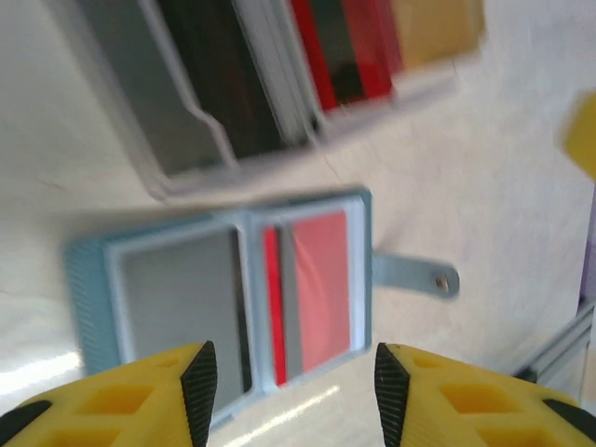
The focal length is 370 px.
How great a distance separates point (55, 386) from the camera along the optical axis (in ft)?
0.455

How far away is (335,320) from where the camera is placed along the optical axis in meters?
0.208

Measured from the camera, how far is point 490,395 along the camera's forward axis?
2.66 inches

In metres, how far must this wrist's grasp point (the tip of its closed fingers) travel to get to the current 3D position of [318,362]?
0.121

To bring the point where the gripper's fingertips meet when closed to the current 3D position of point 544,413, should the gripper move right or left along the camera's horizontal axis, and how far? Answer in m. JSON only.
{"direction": "right", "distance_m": 0.040}

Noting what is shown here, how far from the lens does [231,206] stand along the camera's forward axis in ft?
0.558

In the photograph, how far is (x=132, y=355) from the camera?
0.458 feet

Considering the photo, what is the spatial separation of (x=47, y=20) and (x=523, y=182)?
0.374 metres

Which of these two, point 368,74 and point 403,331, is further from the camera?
point 403,331

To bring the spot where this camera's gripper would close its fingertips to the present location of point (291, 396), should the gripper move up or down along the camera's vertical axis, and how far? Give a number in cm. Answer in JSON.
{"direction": "down", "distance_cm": 6.5}

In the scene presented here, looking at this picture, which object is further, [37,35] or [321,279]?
[321,279]

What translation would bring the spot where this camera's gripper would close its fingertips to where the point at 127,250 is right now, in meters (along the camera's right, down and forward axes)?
(-0.061, -0.026, 0.040)

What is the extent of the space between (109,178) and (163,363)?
88 millimetres

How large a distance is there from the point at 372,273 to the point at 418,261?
0.100 ft

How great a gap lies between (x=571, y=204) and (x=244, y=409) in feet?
1.446

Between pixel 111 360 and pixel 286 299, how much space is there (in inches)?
3.23

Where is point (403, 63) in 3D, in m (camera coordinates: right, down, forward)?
(0.040, -0.059, 0.132)

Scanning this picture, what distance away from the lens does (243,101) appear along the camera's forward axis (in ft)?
0.369

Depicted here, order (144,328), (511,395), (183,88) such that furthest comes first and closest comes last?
(144,328), (183,88), (511,395)

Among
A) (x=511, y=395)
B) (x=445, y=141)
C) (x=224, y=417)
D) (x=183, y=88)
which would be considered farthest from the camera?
(x=445, y=141)

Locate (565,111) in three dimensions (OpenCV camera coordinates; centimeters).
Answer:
(28.2, -11.7, 37.4)

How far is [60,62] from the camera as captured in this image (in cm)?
12.4

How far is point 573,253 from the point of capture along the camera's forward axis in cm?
45.5

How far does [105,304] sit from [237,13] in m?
0.105

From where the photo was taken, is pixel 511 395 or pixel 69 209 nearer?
pixel 511 395

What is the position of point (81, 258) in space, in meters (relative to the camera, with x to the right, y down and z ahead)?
(-0.072, 0.011, 0.123)

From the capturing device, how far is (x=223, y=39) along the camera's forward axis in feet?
0.346
